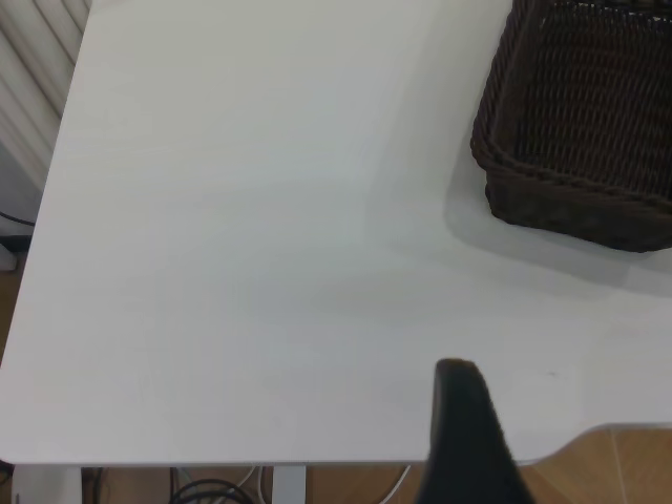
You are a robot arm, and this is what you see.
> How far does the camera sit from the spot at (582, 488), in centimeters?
About 115.0 centimeters.
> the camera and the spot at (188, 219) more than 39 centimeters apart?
Yes.
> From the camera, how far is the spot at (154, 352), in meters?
About 0.504 meters.
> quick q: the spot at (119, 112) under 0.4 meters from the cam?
No.
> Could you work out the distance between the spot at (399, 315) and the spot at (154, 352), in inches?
About 7.6 inches.
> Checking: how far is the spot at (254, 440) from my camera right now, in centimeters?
About 47.0 centimeters.
